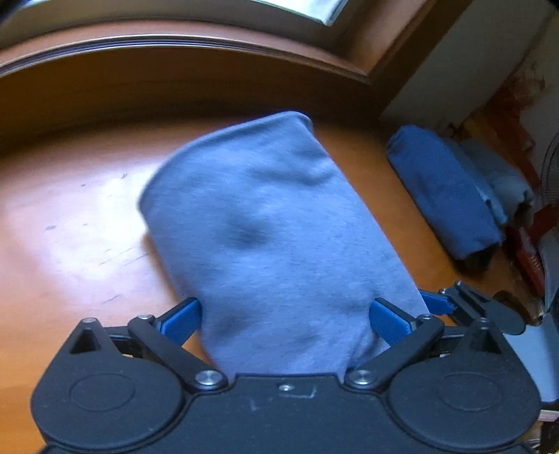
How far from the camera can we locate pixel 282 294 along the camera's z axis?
134 millimetres

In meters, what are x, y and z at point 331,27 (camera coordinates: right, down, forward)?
(0.081, -0.368, 0.345)

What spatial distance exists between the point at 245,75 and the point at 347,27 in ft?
0.859

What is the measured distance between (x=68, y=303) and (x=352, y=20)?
55.2 cm

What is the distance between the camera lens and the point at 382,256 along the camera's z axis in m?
0.151

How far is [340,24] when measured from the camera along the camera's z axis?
13.58 inches

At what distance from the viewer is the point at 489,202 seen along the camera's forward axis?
0.370m

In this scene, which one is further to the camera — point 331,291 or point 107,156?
point 107,156

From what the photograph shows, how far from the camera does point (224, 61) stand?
23.8 cm

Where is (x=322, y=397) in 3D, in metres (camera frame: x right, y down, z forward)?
(0.009, 0.038, 0.053)

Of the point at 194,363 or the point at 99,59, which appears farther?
the point at 99,59

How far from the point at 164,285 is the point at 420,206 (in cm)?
37.8

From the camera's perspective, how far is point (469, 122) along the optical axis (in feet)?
2.301

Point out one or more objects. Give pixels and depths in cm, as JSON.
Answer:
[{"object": "wooden bench", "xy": [70, 196], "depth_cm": 15.5}, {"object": "dark blue folded garment", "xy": [444, 192], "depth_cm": 35.1}, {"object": "grey-blue garment", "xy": [273, 224], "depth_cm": 14.4}]

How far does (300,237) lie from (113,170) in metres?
0.172

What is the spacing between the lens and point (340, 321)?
133 millimetres

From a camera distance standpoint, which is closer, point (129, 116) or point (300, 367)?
point (300, 367)

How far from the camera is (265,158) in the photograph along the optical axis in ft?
0.489
